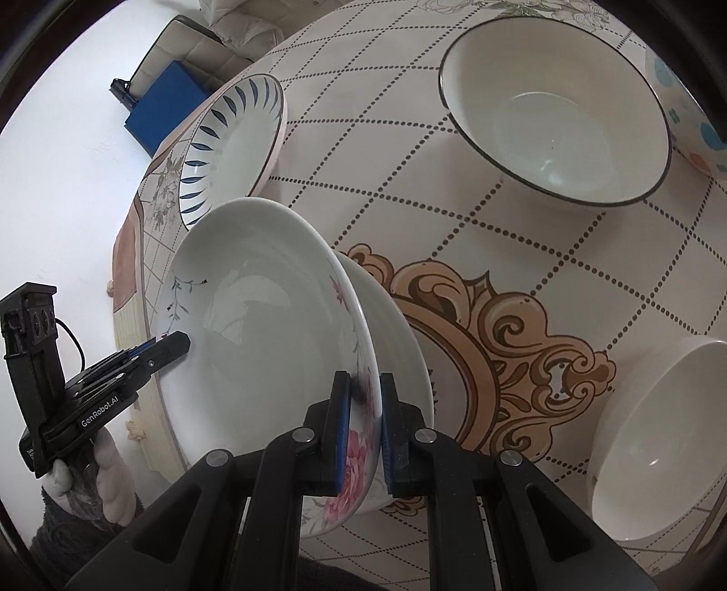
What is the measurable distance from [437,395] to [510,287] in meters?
0.081

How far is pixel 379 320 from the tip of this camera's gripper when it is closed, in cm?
3.2

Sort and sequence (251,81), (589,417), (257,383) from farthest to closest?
(251,81) > (257,383) > (589,417)

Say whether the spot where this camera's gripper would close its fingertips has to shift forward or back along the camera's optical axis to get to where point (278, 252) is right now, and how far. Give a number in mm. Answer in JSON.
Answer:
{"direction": "forward", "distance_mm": 20}

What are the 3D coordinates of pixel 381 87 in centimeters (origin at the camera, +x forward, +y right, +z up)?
(16.7, 1.7, 17.3)

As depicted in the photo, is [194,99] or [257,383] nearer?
[257,383]

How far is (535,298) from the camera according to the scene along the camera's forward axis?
136 mm

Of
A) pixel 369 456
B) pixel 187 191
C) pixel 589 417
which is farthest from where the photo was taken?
pixel 187 191

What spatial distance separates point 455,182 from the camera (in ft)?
0.499

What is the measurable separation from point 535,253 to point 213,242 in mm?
195

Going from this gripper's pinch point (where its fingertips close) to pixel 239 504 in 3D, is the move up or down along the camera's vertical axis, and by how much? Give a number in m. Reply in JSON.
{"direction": "down", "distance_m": 0.021}

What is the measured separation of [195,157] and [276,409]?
30.7 cm

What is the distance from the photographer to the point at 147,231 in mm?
404

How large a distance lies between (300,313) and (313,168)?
12.4cm

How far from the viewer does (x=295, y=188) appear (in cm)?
21.2

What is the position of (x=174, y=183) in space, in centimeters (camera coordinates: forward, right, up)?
(33.6, -29.0, 19.6)

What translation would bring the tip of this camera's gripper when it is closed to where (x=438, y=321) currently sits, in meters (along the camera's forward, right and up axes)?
(0.036, 0.046, 0.029)

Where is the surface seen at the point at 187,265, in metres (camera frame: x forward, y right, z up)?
(0.171, -0.122, 0.031)

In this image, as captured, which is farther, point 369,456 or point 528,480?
point 369,456

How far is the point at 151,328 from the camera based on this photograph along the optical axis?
40.7cm

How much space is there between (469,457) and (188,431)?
0.210 meters

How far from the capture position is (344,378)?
112 mm

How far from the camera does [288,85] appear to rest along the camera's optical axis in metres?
0.212

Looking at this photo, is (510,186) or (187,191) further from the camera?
(187,191)

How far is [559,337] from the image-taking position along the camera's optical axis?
0.427 ft

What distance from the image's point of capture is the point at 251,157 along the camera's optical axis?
0.239 metres

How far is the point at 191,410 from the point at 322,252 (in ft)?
0.575
